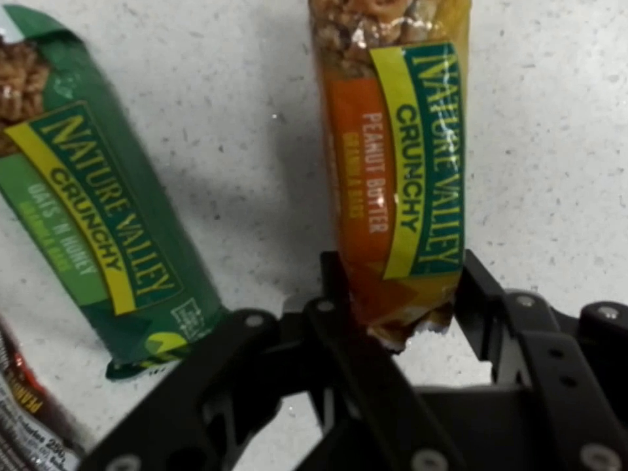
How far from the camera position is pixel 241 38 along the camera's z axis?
147 millimetres

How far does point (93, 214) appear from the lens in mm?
144

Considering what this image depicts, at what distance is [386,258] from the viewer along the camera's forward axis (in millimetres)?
139

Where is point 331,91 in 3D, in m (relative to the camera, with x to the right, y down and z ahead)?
(0.005, -0.038, 0.125)

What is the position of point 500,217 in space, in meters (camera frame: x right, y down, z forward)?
(0.068, -0.007, 0.174)

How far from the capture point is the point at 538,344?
3.88 inches

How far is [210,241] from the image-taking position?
175 mm

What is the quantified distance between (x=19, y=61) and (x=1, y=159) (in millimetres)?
28

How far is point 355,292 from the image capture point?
0.145m

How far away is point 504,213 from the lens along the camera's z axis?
0.570 feet

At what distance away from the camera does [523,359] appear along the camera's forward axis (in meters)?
0.095

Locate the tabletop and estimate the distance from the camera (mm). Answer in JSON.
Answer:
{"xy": [574, 163], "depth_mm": 167}

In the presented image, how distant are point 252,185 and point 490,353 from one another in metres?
0.093

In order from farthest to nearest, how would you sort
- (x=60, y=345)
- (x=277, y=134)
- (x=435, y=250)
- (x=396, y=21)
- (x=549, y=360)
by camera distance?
(x=60, y=345) → (x=277, y=134) → (x=435, y=250) → (x=396, y=21) → (x=549, y=360)

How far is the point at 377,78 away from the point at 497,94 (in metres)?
0.057

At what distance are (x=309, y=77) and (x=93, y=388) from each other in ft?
0.511

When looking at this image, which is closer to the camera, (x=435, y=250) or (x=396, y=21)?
(x=396, y=21)

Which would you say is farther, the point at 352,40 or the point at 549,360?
the point at 352,40
